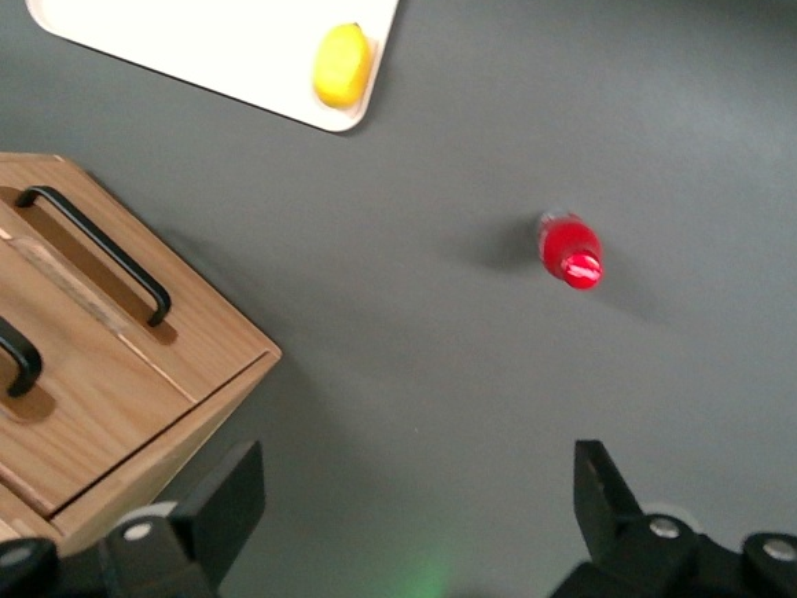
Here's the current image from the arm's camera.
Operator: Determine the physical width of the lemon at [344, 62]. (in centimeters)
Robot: Close to 5.4 cm.
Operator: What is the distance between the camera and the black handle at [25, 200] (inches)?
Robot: The camera is 18.7 in from the black handle at [25, 200].
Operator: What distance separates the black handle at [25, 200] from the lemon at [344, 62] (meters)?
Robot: Estimated: 0.316 m.
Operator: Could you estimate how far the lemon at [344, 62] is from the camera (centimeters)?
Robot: Estimated at 50.5 cm.
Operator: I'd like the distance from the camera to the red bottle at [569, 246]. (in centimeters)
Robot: Around 41.4 cm.
